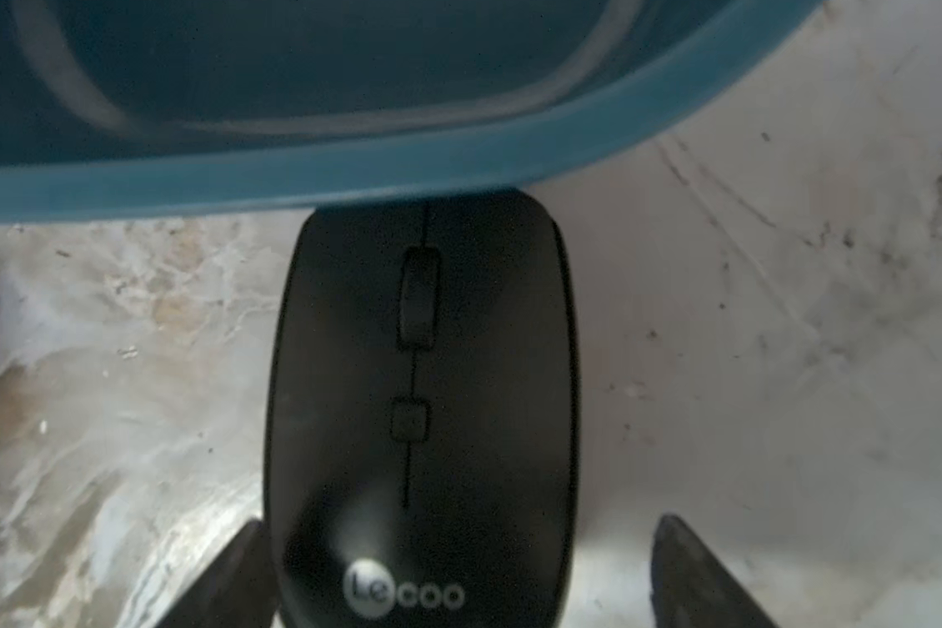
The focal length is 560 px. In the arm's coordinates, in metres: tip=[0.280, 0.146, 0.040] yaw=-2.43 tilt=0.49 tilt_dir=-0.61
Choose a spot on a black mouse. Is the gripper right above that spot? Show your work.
Black mouse: at (420, 427)
Spot straight below the gripper: (466, 552)
Gap right in the picture ≈ -0.008 m
Gap up in the picture ≈ 0.020 m
Picture right, in the arm's axes = (cos(yaw), sin(yaw)) = (cos(-2.43), sin(-2.43)) = (-0.757, -0.653)
Picture up, in the arm's axes = (-sin(yaw), cos(yaw)) = (0.653, -0.757)
Move = gap right * picture right + gap up * picture up = -0.008 * (-0.757, -0.653) + 0.020 * (0.653, -0.757) = (0.019, -0.010) m
Target = tip + move = (0.280, 0.146) + (0.019, -0.010) = (0.299, 0.136) m
Length of the move = sqrt(0.019^2 + (-0.010)^2) = 0.021 m
Lined up (within 0.02 m)? 0.021 >= 0.02, so no
